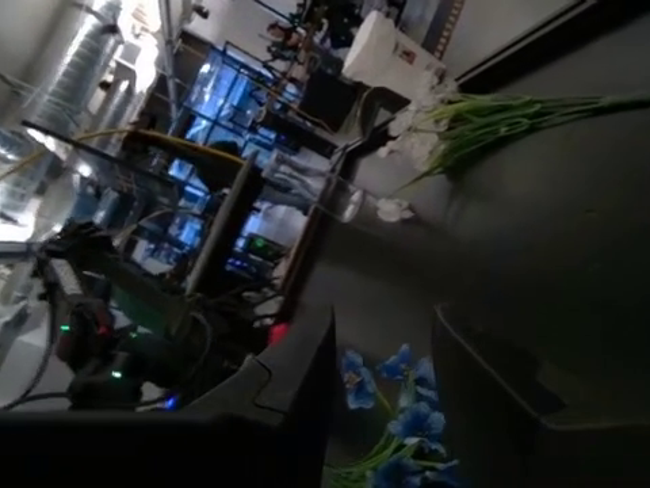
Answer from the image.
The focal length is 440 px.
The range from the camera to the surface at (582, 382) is 0.199 m.
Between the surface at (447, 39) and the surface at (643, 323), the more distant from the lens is the surface at (447, 39).
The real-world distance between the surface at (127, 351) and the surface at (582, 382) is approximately 0.511 m.
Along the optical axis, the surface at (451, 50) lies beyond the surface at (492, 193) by 2.635 m.
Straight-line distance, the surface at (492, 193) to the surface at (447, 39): 3.230 m.
